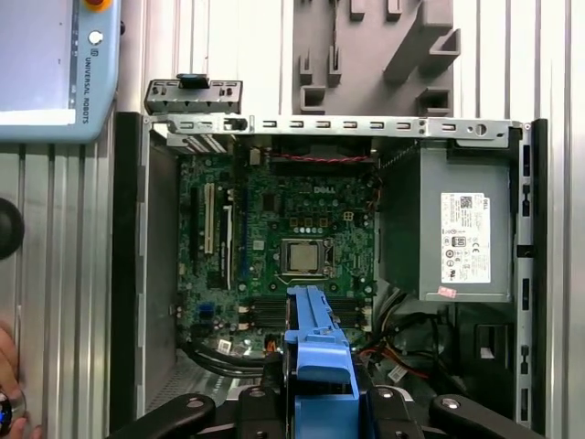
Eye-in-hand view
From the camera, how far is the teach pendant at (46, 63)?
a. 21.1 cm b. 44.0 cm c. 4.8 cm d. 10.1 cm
b

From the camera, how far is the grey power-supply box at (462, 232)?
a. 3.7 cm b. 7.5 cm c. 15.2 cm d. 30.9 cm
d

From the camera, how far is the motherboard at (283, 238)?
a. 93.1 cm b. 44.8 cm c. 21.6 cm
b

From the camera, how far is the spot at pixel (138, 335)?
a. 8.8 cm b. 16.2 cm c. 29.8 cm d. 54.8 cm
c

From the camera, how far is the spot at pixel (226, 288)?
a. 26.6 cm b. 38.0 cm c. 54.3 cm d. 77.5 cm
b

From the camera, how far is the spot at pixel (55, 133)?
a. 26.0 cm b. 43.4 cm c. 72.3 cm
b

